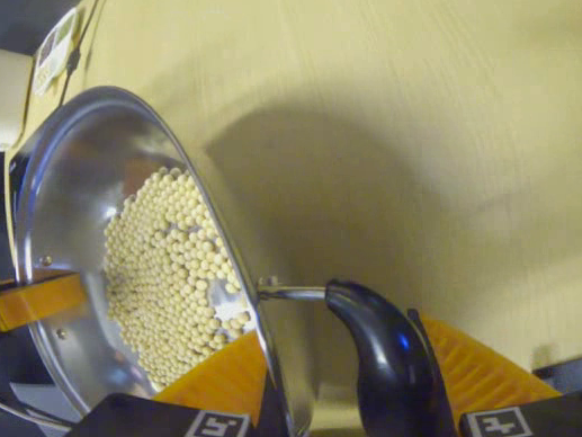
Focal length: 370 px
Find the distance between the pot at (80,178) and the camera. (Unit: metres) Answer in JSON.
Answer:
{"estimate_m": 0.245}
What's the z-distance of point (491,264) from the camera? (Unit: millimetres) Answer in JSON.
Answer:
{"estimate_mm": 193}
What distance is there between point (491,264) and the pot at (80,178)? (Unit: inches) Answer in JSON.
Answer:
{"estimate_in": 11.6}
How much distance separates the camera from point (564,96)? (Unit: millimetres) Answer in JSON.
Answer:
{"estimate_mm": 162}
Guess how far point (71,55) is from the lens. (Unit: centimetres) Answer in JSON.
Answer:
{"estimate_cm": 42.4}
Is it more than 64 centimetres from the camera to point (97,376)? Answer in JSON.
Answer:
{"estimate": false}
